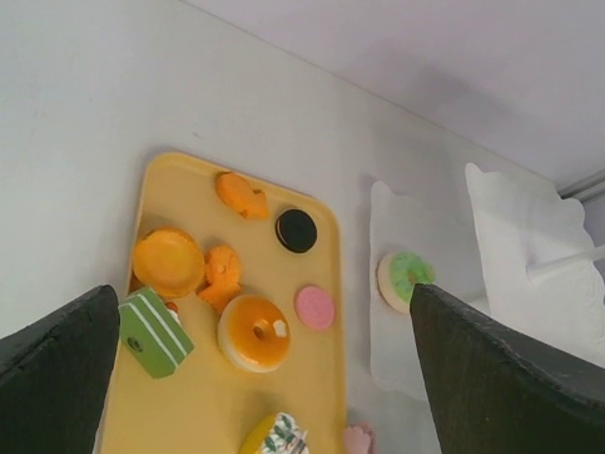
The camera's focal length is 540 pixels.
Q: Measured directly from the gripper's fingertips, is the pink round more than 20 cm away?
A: Yes
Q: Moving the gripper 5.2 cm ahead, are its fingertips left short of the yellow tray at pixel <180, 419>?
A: Yes
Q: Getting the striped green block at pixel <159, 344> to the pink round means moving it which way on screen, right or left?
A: Right
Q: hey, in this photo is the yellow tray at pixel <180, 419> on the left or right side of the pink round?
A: Left
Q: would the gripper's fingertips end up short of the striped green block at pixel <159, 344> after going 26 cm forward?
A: No
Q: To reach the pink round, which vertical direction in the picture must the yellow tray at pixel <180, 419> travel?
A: Up
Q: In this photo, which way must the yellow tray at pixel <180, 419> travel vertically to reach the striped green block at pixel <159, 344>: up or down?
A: Up
